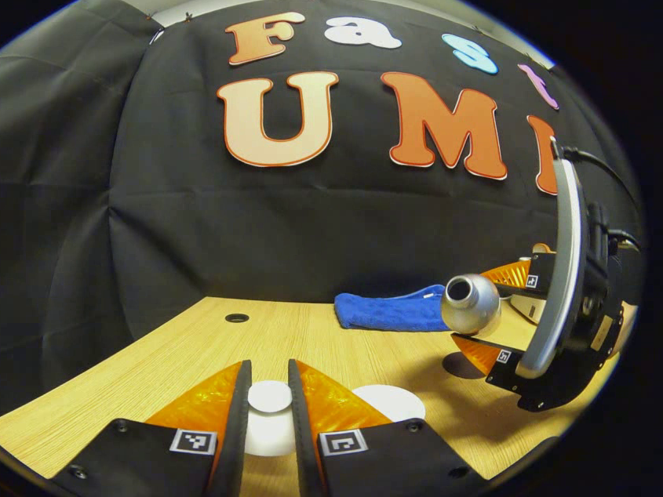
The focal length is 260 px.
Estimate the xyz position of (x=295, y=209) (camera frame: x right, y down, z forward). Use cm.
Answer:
(-8.5, -10.8, 60.1)

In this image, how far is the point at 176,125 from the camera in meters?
0.514

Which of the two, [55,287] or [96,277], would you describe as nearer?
[55,287]

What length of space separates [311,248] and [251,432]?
0.560 metres

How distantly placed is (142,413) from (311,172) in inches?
24.17

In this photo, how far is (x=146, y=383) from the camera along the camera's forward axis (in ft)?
0.703

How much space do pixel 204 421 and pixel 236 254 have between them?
1.927 ft

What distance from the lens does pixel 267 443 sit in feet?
0.225

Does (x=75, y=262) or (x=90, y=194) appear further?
(x=90, y=194)

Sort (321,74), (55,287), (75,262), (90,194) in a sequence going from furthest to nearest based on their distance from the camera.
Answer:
(321,74)
(90,194)
(75,262)
(55,287)

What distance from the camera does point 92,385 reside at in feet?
0.521

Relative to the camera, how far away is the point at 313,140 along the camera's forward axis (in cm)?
56.7

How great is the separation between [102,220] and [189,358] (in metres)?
0.474

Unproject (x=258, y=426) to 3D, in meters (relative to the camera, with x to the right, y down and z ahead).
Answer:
(-0.025, 0.086, 0.078)

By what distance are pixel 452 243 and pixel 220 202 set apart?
618mm

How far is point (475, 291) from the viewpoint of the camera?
224mm

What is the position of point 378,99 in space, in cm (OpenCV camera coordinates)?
(15.1, -42.9, 53.7)

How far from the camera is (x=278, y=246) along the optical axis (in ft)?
2.036

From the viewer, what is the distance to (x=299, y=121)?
559 millimetres

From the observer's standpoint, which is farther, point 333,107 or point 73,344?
point 333,107

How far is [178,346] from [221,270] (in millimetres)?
304

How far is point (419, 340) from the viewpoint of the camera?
1.497 ft

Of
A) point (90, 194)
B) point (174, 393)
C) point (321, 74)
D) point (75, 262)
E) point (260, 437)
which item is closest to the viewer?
point (260, 437)
